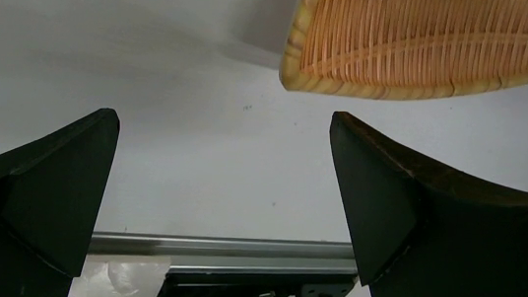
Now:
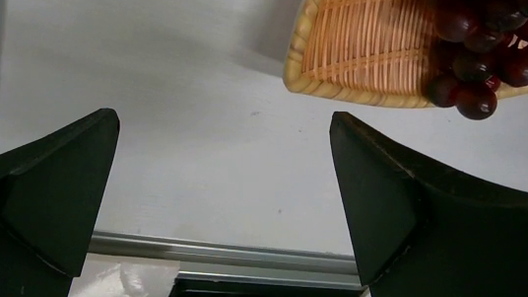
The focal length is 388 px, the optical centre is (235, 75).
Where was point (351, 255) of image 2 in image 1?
[345, 241]
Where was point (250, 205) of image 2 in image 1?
[243, 199]
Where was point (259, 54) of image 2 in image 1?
[251, 45]
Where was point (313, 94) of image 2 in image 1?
[312, 91]
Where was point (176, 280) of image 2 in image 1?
[167, 275]
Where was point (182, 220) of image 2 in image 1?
[171, 217]
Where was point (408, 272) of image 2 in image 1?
on the gripper
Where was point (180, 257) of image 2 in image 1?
[170, 250]
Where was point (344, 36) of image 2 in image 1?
[346, 25]
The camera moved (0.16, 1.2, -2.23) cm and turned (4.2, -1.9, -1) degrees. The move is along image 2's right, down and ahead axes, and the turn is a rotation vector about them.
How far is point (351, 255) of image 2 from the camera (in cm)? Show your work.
Match in image 1: (345, 241)
Lens distortion: small
With the camera's turn undone = (345, 241) rotated by (-4.2, 1.9, 1) degrees = (360, 280)
Shift in y = 280 − 255 = 25 px
Pixels from centre = 280 − 75 = 205 px
Depth = (focal length × move down − pixels from centre × move ahead) / shift = (388 × 1.2 − 205 × (-2.23)) / 25 = (465.6 − (-457.15)) / 25 = 922.75 / 25 = 36.9 cm
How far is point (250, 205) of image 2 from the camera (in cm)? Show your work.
Match in image 1: (243, 199)
Lens distortion: small
With the camera's turn undone = (243, 199) rotated by (-4.2, 1.9, 1) degrees = (254, 232)
Shift in y = 232 − 205 = 27 px
Pixels from centre = 232 − 75 = 157 px
Depth = (focal length × move down − pixels from centre × move ahead) / shift = (388 × 1.2 − 157 × (-2.23)) / 27 = (465.6 − (-350.11)) / 27 = 815.71 / 27 = 30.2 cm
